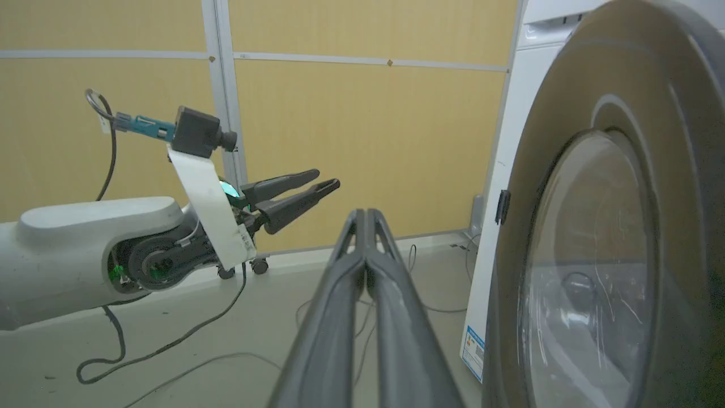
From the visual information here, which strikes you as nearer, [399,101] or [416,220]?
[399,101]

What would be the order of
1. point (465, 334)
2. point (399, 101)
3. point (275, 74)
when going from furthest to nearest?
point (399, 101) → point (275, 74) → point (465, 334)

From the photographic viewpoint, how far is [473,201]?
132.0 centimetres

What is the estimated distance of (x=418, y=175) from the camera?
1.197 metres

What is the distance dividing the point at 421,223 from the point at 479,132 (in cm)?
47.9

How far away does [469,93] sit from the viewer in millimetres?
1136

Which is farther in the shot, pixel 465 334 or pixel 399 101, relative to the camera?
pixel 399 101

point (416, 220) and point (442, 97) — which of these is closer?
point (442, 97)

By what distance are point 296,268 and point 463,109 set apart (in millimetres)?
949

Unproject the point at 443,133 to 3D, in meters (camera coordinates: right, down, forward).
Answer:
(0.348, -0.286, 1.167)

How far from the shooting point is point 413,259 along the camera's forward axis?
1.160 meters

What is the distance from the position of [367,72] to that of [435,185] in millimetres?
560

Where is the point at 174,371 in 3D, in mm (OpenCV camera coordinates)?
(-476, 435, 688)

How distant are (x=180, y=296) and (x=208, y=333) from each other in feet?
0.802

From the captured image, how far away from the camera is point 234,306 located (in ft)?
2.975

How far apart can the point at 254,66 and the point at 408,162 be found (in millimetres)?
659

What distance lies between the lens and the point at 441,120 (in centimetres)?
114.1

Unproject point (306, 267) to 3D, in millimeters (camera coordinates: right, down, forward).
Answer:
(-219, 265, 1122)

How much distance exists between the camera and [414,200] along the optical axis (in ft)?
4.066

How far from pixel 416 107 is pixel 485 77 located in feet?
1.100

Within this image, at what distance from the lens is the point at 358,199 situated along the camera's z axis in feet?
3.776

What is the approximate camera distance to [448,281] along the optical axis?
101.4cm

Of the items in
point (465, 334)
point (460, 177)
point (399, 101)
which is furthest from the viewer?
point (460, 177)
